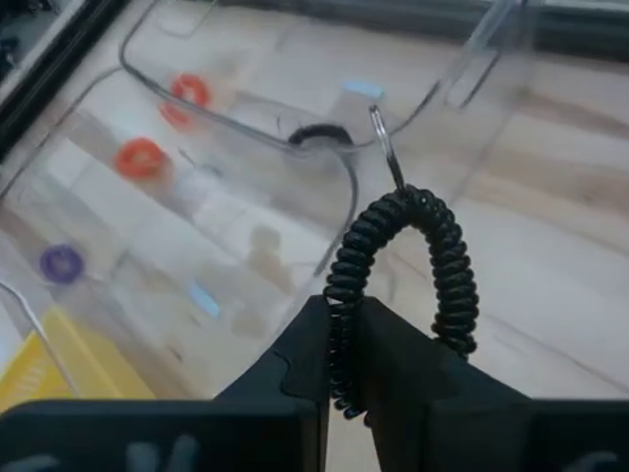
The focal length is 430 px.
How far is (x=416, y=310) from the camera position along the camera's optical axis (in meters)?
0.25

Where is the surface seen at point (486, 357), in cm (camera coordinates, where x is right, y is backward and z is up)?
(8.9, -22.1, -6.3)

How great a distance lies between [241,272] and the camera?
310mm

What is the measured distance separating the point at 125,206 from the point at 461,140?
30.3cm

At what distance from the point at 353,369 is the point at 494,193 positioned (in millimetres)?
193

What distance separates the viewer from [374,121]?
0.32 metres

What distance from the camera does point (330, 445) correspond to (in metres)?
0.23

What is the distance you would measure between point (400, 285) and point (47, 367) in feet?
0.87

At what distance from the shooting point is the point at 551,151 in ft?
0.83

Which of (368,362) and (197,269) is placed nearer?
(368,362)

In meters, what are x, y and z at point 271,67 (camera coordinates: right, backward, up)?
(-0.040, -0.393, 0.155)

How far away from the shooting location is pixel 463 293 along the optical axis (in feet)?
0.33

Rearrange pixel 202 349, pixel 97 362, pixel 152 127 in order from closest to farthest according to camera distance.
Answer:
pixel 97 362
pixel 202 349
pixel 152 127

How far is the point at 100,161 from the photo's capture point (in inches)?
17.70

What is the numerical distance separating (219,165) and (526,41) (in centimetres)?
24.6

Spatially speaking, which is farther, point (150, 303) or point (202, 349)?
point (150, 303)

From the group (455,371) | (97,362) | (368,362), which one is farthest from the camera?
(97,362)

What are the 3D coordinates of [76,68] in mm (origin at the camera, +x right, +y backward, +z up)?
(-327, -573, 229)

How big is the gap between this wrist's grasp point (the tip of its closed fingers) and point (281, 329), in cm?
17.5

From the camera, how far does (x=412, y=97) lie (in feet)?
1.02

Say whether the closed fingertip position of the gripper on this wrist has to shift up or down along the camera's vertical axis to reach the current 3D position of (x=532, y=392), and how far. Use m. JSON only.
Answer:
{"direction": "down", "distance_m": 0.057}

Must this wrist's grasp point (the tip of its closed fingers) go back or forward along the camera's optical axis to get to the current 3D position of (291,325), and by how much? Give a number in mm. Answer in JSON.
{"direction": "back", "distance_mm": 22}

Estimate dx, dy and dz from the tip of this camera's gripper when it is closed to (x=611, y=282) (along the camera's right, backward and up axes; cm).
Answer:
(13.9, -10.4, -0.4)

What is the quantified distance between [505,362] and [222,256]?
205 mm

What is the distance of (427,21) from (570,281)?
8.31 inches

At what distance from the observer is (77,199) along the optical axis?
438mm

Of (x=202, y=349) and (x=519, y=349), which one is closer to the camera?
(x=519, y=349)
